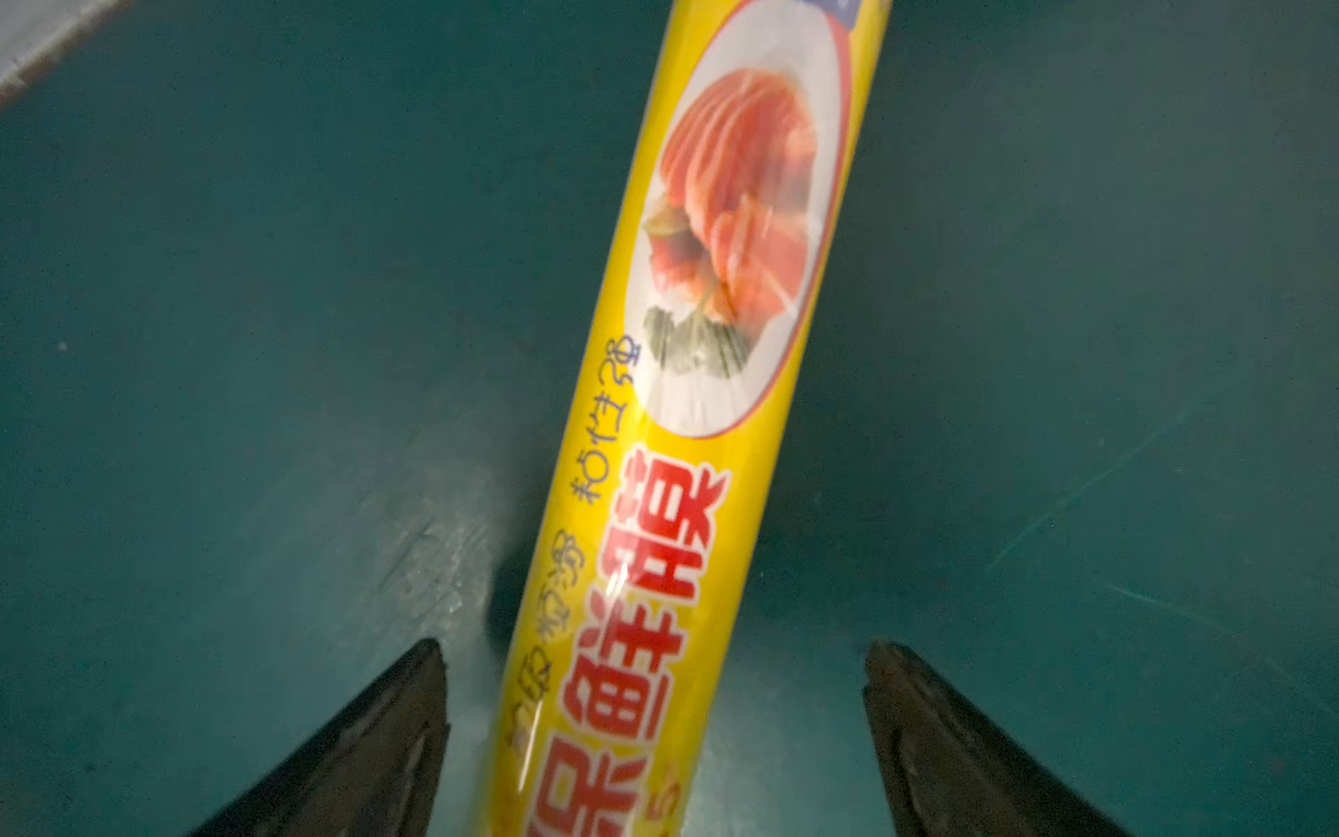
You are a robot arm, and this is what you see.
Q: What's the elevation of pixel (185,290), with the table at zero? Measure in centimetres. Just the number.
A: 0.0
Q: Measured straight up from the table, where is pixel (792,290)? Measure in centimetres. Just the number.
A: 3.8
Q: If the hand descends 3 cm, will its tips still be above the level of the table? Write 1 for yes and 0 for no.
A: 0
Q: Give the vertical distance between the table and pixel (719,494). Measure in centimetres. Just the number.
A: 3.8
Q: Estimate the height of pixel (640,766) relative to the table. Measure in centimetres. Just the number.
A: 3.9
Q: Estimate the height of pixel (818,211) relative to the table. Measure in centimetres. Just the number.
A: 3.7
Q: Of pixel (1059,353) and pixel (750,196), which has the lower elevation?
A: pixel (1059,353)
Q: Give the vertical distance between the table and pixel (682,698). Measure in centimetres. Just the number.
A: 3.7
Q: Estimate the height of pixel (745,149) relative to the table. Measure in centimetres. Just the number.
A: 4.0
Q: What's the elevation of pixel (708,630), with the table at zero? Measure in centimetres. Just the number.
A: 3.7
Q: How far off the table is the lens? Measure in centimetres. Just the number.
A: 11.1
